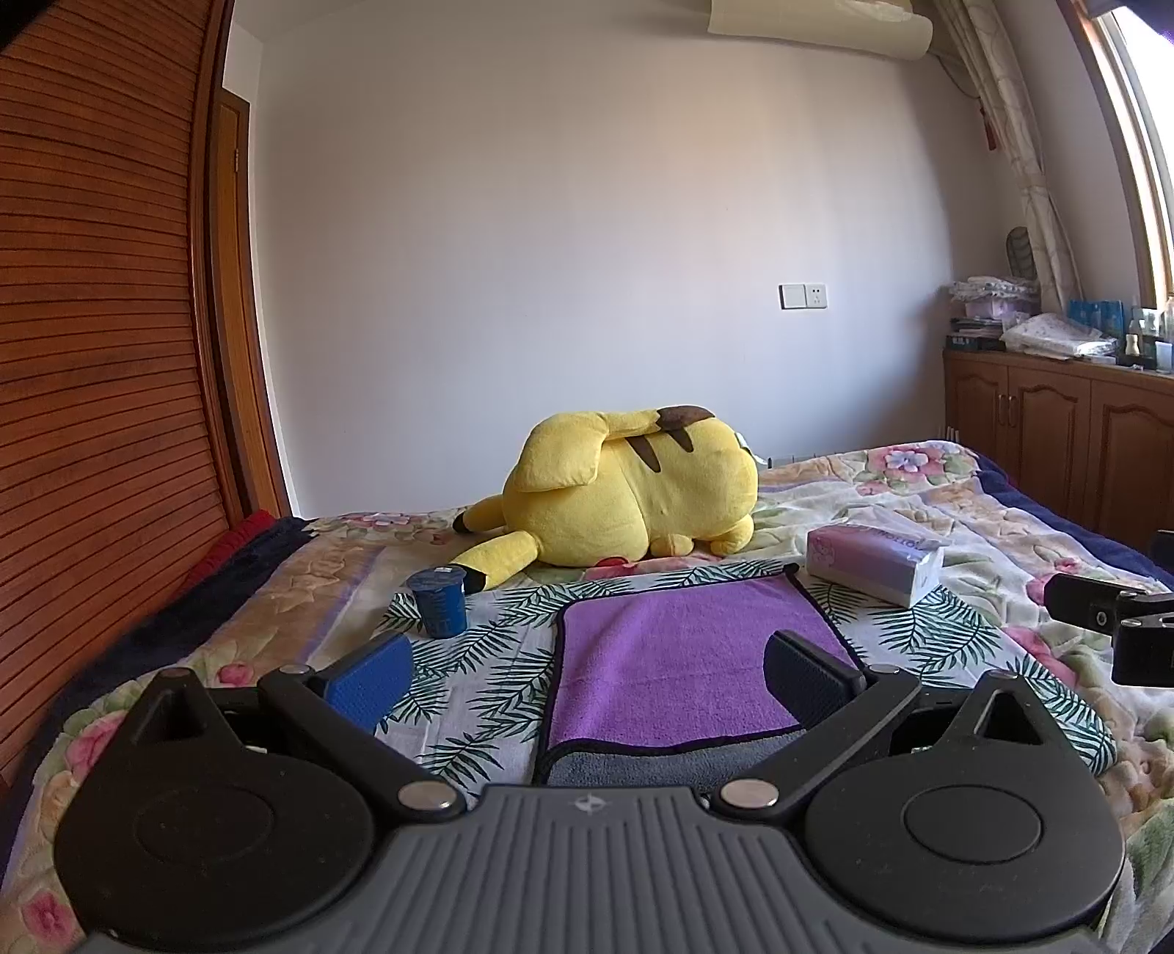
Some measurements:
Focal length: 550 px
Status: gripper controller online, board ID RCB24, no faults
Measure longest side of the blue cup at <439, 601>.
about 7.8 cm
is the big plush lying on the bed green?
No, it's yellow
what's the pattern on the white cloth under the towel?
Green palm-like leaves
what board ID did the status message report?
RCB24
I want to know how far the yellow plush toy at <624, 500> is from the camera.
about 76.1 cm
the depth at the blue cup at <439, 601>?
about 55.8 cm
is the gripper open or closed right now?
Open
